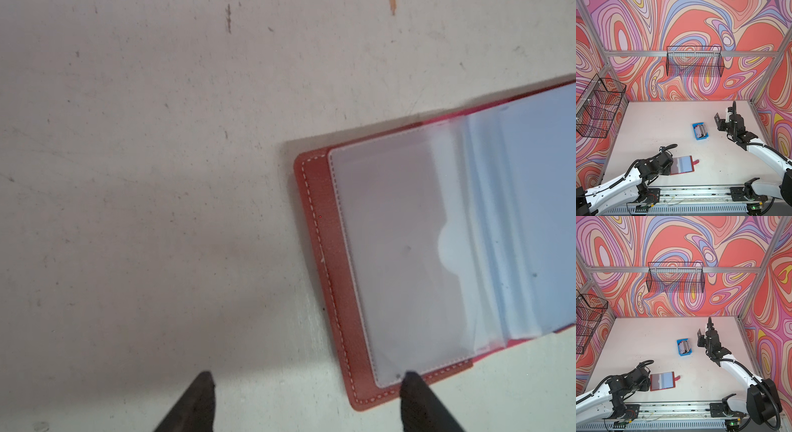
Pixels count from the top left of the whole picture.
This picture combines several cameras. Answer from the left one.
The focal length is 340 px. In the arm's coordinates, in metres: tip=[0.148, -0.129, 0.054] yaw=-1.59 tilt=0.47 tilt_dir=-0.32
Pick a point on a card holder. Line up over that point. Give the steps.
Card holder: pixel (478, 241)
Spot straight below the gripper: (288, 331)
Error right in the picture ≈ 0.082 m
Error up in the picture ≈ 0.035 m
Picture right, in the arm's axes = (cos(yaw), sin(yaw)) = (cos(-1.59), sin(-1.59)) = (-0.019, -1.000)
Picture up, in the arm's axes = (-sin(yaw), cos(yaw)) = (1.000, -0.019)
Move = error right × picture right + error up × picture up = 0.082 × (-0.019, -1.000) + 0.035 × (1.000, -0.019) = (0.033, -0.083) m
New position = tip + move = (0.148, -0.129) + (0.033, -0.083) = (0.181, -0.212) m
Length of the move = √(0.033² + (-0.083)²) = 0.089 m
Already lined up (within 0.02 m)? 0.089 ≥ 0.02, so no
